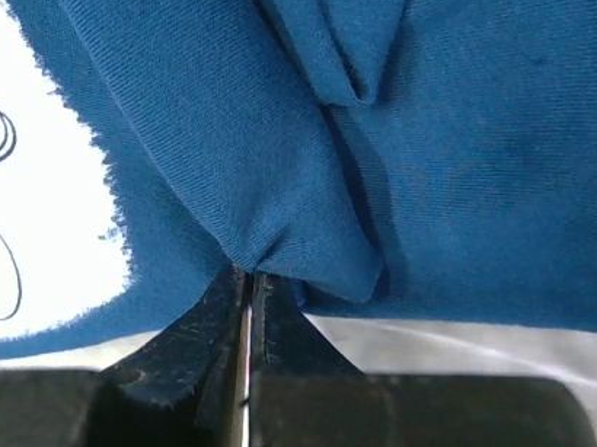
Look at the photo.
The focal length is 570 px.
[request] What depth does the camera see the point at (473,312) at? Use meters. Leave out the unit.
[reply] 0.137
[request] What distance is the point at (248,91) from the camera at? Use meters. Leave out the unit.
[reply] 0.113
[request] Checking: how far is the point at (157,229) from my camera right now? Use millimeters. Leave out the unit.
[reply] 149
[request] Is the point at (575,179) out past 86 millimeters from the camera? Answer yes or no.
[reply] Yes.
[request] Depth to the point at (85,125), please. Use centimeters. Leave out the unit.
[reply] 14.2
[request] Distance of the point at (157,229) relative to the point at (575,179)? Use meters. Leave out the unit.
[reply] 0.098
